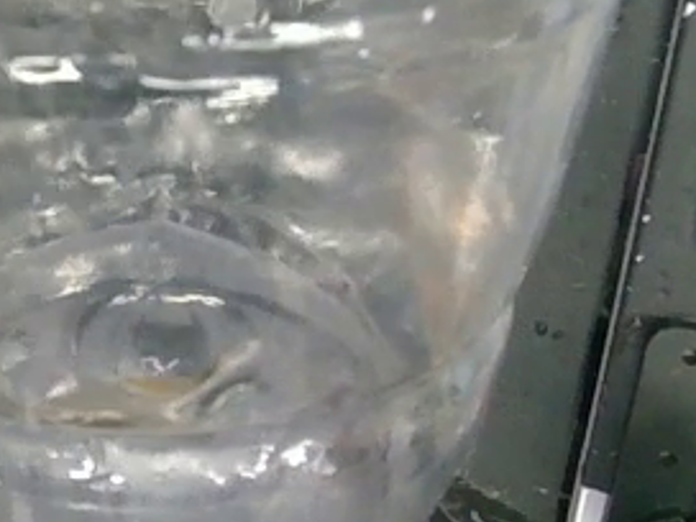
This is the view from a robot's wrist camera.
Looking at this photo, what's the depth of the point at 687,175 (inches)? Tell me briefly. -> Somewhere near 14.3 in.
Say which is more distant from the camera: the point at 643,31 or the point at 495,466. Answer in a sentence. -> The point at 495,466 is deeper.
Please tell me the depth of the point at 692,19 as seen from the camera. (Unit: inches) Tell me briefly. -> Estimated at 13.8 in.
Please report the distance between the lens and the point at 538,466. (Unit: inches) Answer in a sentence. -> It's 16.0 in away.
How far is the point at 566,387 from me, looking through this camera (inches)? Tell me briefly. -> About 15.6 in from the camera.
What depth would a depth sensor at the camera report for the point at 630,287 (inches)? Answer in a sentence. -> It's 14.8 in away.
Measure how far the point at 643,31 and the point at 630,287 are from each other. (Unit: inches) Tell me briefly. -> Around 3.5 in.
